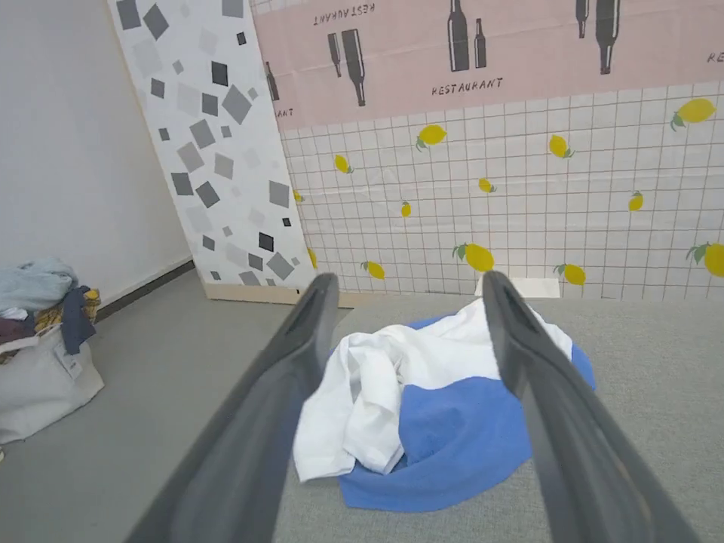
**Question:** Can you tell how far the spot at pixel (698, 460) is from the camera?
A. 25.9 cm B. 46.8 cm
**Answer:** A

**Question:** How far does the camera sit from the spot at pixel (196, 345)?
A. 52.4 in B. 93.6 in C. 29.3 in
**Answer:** A

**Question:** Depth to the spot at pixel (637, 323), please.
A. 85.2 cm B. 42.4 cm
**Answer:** B

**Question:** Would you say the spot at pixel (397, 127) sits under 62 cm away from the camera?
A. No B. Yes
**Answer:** A

